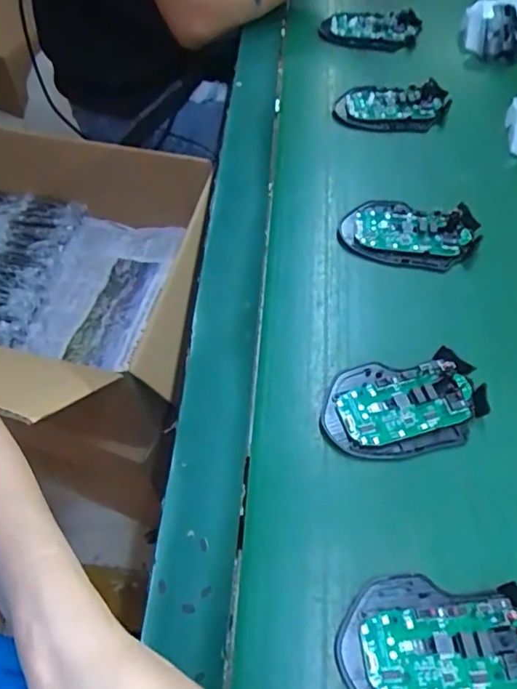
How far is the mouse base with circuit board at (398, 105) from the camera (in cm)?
57.2
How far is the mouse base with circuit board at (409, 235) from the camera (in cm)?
47.6
